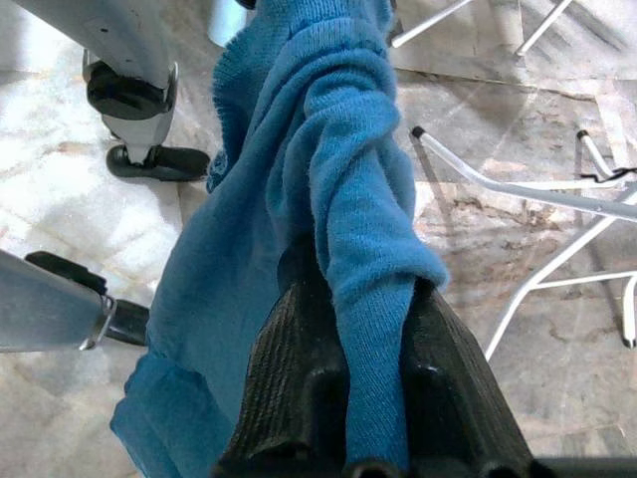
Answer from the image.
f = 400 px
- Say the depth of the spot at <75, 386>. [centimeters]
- 68.2 cm
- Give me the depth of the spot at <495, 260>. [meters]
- 0.983 m
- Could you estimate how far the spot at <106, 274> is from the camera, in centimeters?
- 73.4 cm
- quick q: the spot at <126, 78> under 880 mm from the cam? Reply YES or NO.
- YES
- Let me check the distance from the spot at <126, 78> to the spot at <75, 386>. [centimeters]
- 53.3 cm
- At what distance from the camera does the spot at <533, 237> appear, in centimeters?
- 102.9 cm
